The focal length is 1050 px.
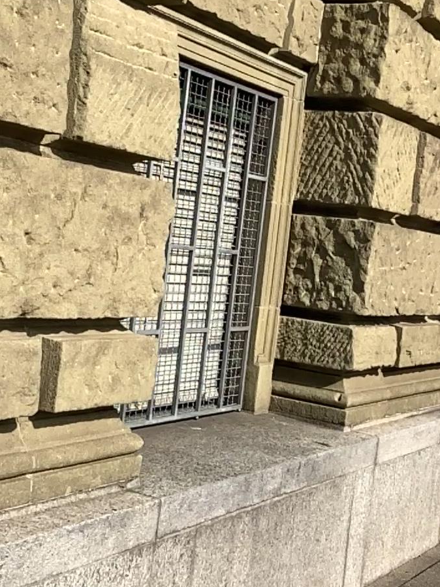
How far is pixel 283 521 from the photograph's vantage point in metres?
4.20

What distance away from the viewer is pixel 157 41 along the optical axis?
3.25 m

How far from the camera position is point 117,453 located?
3.39 metres

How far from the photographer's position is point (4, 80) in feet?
8.80

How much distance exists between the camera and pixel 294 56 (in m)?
4.91

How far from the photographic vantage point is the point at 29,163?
279 cm

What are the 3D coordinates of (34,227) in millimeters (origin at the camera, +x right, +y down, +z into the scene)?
(-505, -179, 2856)

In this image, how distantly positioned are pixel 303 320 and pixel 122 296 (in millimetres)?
1849

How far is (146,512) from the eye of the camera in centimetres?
326

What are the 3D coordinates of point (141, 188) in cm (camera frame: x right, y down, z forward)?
(-24, -32, 321)

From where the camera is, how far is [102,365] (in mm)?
3225

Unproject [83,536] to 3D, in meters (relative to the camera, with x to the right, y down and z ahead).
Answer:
(-0.39, 0.69, 3.01)

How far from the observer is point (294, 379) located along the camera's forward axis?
4.99 m
